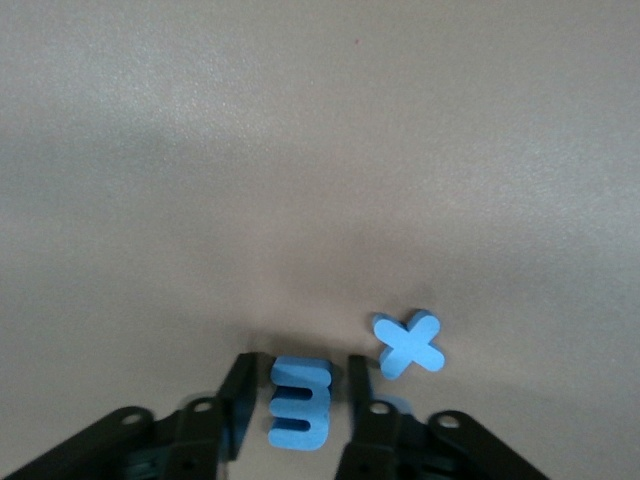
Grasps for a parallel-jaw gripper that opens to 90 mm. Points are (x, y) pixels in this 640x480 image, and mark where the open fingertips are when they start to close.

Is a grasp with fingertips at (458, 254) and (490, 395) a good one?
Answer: No

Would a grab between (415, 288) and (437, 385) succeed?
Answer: Yes

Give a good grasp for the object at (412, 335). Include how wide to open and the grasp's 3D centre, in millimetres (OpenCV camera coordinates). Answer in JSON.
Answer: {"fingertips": [[347, 347], [468, 334]], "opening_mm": 46, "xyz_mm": [32, 37, 147]}

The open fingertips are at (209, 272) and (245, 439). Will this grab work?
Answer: No

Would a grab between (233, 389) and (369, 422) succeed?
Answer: Yes

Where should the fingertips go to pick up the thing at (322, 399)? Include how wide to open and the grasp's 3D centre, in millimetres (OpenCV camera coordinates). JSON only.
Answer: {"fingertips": [[247, 393], [359, 404]], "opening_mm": 45, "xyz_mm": [-8, 61, 153]}

